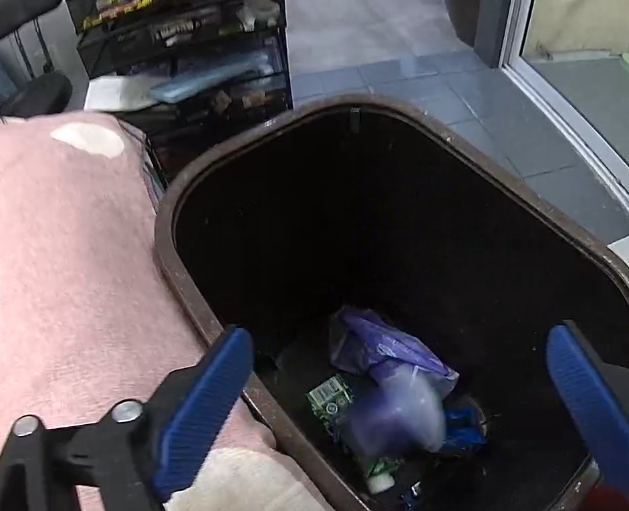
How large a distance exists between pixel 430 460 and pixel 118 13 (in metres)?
0.710

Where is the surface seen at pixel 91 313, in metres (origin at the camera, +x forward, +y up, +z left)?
(0.170, -0.028, 0.104)

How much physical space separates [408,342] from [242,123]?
466mm

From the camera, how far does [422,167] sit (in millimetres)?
302

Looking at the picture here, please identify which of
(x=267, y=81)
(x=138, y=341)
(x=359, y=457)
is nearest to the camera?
(x=138, y=341)

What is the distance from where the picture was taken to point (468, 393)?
43.0 cm

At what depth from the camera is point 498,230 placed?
0.879 feet

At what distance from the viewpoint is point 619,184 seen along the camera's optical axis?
98.5 cm

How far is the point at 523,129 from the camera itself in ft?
3.935

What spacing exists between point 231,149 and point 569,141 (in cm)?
128.3

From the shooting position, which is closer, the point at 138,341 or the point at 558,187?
the point at 138,341

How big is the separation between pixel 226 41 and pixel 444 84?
109.6cm

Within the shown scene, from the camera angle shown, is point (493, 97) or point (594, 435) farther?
point (493, 97)

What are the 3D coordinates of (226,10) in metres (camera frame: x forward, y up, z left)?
(0.530, 0.358, 0.150)

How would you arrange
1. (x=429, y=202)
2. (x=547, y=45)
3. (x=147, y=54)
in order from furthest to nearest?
(x=547, y=45)
(x=147, y=54)
(x=429, y=202)

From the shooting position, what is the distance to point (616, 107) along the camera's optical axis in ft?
3.752

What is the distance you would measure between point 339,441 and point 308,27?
7.003ft

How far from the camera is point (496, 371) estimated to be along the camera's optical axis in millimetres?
365

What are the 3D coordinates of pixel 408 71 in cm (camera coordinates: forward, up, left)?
(148.6, 73.0, -35.6)

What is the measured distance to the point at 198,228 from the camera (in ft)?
0.915

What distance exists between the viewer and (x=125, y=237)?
23.0cm

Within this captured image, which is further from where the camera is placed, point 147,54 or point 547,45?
point 547,45

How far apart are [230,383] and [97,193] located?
195 mm
